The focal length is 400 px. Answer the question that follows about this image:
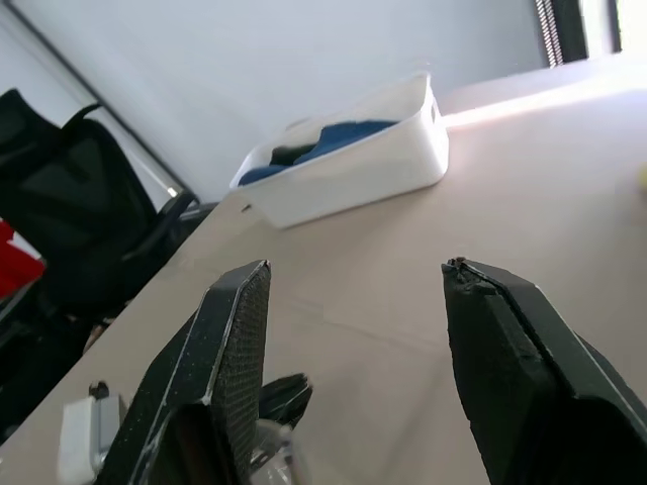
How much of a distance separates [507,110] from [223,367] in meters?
0.489

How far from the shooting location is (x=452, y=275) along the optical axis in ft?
0.306

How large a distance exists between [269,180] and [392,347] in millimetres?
260

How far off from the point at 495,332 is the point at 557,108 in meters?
0.436

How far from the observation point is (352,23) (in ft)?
2.717

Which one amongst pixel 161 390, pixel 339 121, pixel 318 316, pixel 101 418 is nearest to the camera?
pixel 161 390

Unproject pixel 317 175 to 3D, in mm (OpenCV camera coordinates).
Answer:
(-1, -76, 452)

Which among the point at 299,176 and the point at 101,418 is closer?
the point at 101,418

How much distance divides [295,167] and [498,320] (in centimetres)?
40.4

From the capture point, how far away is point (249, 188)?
0.495 m

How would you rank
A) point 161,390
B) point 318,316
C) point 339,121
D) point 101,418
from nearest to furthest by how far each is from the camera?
point 161,390, point 101,418, point 318,316, point 339,121

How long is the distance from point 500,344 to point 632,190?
305 millimetres

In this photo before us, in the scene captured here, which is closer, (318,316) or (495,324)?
(495,324)

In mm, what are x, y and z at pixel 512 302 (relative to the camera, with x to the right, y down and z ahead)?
(35, 11, 71)

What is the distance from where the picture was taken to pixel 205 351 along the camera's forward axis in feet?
0.206

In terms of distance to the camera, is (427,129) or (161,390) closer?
(161,390)

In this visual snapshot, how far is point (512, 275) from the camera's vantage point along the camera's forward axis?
0.262ft

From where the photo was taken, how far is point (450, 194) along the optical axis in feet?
1.315

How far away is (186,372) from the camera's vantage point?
0.197 ft

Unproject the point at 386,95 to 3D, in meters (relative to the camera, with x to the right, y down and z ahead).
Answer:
(0.080, -0.174, 0.470)

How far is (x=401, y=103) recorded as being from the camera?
0.468 metres

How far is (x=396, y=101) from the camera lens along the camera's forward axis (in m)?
0.469

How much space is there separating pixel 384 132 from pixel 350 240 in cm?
12.1
